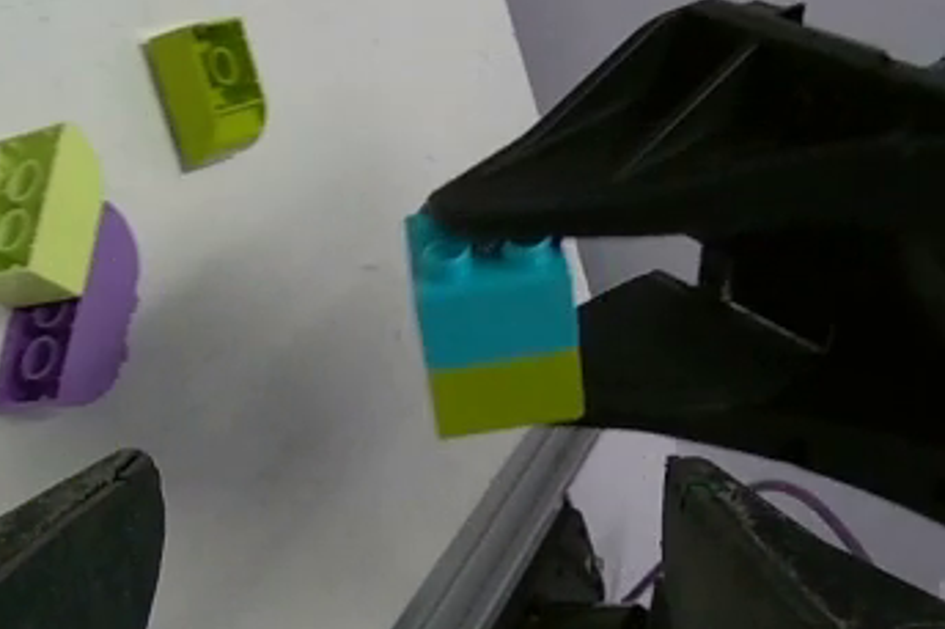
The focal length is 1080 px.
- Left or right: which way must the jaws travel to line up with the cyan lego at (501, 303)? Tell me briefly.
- Looks like right.
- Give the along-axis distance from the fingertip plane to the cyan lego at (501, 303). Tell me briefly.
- Close to 63 mm.
